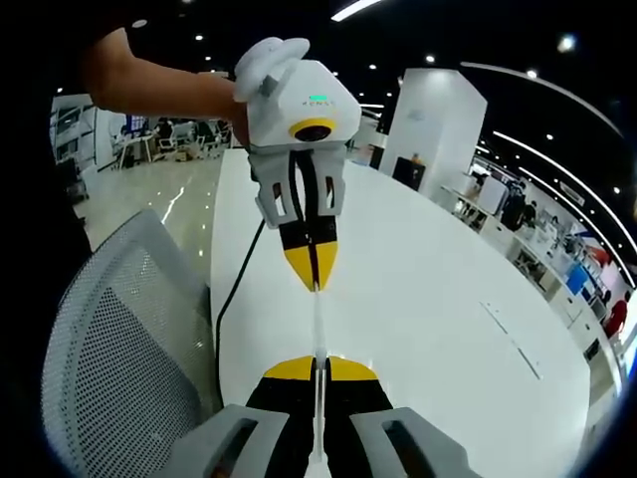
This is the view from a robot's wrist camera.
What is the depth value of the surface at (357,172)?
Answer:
1321 mm.
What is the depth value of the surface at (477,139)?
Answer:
2050 mm.
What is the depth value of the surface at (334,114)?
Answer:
100 mm.
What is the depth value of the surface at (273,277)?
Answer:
356 mm.
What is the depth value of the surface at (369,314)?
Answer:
331 mm.
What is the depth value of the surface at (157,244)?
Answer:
223 mm.
